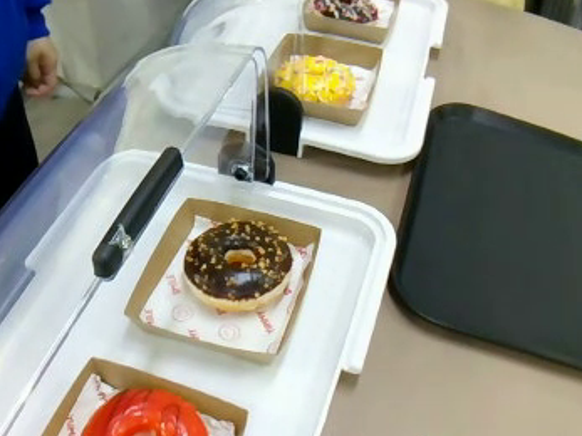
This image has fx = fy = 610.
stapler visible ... nope
sensor-to-surface at (581, 155) distance ... 72 cm
distance camera to the black tray at (520, 233) ... 61 cm
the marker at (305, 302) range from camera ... not found
